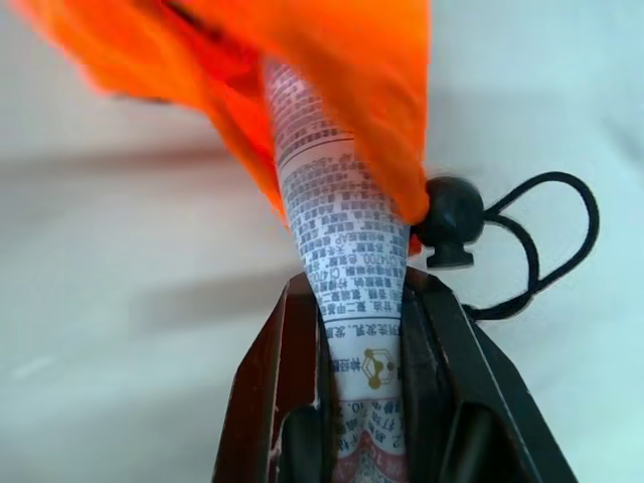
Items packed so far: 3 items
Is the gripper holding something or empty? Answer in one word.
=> Holding
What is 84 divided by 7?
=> It is 12
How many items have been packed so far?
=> So far, 3 items have been packed.
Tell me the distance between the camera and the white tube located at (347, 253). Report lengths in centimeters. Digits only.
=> 7.1
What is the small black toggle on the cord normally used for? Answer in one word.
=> Fastening
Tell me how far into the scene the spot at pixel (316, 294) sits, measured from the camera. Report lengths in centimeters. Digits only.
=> 7.2
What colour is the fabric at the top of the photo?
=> Bright orange
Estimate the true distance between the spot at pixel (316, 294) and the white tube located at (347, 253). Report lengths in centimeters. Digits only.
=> 0.9
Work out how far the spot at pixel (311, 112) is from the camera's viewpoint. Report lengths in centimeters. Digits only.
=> 8.0
